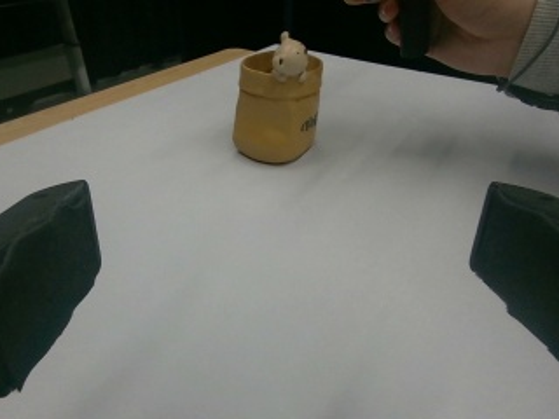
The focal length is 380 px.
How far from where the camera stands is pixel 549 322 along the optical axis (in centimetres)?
7.3

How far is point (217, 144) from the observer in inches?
14.56

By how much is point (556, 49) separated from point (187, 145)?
0.992 ft

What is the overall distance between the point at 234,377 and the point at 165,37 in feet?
8.450

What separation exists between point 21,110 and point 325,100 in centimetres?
171.9

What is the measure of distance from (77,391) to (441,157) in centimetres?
34.2

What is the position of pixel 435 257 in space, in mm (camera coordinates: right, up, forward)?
(103, -32, 255)

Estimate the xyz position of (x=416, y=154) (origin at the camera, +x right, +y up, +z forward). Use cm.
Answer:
(13.0, 5.2, 36.9)

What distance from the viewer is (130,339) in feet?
0.630

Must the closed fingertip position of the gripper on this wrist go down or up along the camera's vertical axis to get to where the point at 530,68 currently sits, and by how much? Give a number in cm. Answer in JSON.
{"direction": "up", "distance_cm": 10.6}

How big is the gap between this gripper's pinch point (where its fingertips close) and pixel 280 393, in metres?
0.105

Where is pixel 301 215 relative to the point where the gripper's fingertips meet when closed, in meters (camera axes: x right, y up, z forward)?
(0.012, -0.003, 0.172)

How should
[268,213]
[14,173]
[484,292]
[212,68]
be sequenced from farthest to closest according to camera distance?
1. [212,68]
2. [14,173]
3. [268,213]
4. [484,292]

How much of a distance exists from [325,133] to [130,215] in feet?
0.713

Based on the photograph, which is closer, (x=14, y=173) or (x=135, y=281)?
(x=135, y=281)

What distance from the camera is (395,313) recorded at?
0.216 m

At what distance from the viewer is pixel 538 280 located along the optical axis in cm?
7.4

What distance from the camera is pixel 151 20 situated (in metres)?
2.237

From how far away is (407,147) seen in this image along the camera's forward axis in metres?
0.381

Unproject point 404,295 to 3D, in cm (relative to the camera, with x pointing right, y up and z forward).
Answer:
(7.3, -5.1, 22.8)

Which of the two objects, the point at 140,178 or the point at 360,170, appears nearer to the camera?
the point at 140,178

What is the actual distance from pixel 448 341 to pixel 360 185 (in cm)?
14.9

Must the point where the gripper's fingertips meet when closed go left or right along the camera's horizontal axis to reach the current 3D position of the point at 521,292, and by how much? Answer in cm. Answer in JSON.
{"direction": "right", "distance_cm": 4.5}

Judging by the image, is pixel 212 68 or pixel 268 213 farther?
pixel 212 68

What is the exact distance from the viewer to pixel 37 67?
5.339 ft

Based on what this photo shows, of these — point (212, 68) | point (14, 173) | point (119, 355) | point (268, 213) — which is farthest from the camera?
point (212, 68)

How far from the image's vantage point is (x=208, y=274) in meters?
0.232
